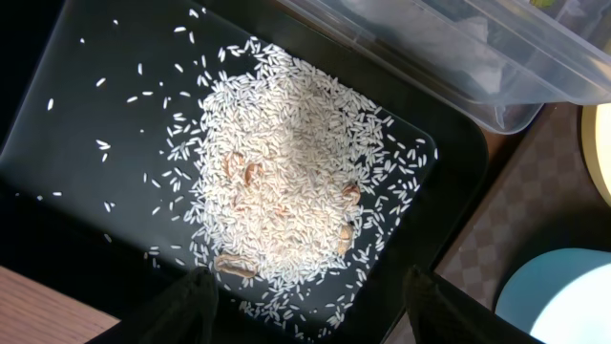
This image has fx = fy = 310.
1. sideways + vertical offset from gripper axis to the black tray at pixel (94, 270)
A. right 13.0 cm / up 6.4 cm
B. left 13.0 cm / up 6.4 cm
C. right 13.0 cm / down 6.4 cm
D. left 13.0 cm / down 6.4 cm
D
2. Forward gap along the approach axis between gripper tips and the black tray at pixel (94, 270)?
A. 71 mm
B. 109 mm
A
